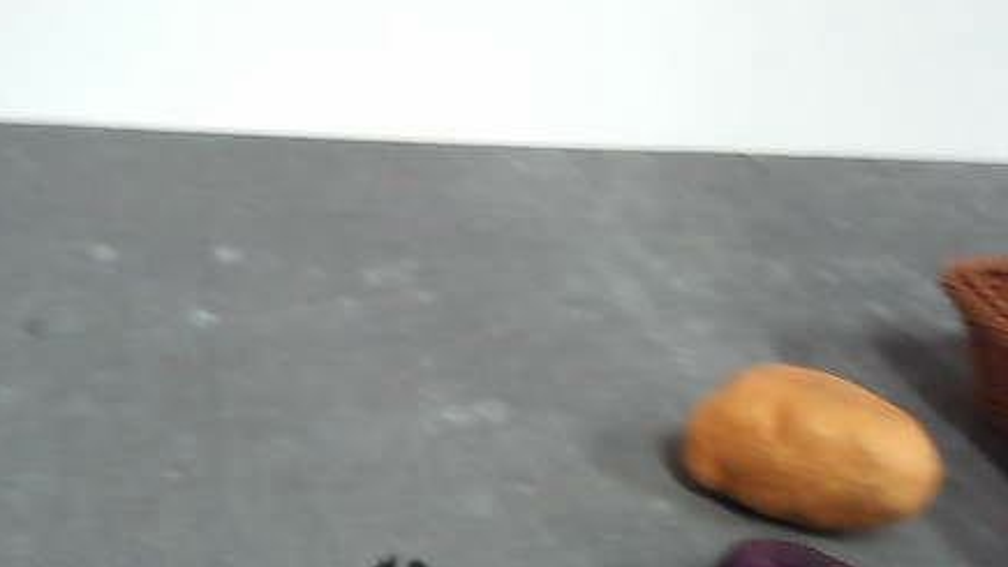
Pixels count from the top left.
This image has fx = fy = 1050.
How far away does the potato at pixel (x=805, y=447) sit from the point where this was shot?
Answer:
Maybe 39.6 cm.
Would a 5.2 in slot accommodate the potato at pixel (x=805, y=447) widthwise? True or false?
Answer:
True.
